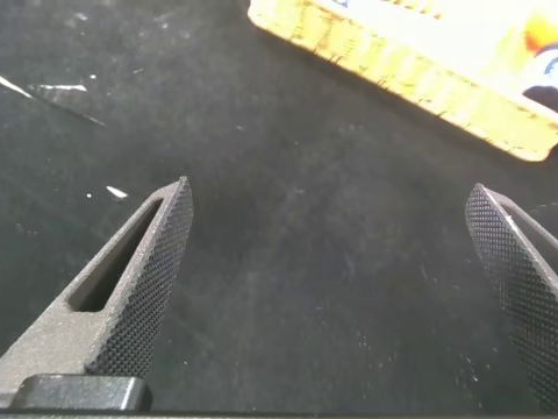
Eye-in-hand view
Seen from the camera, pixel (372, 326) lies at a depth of 32 cm.
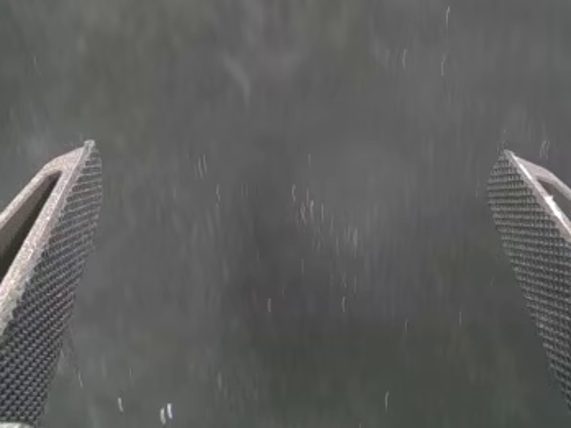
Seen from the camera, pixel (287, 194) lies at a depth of 22 cm.
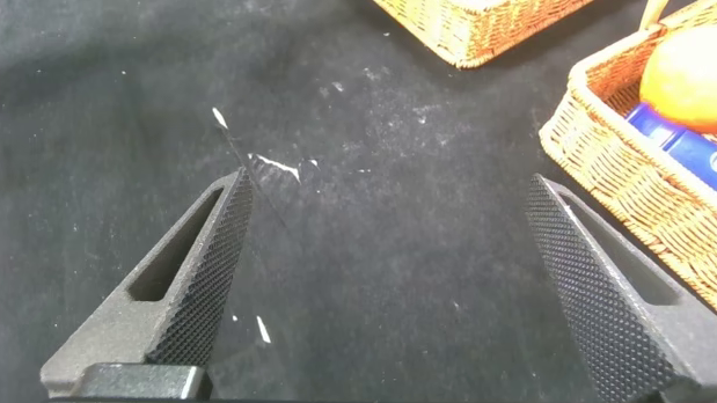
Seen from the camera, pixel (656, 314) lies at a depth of 8 cm.
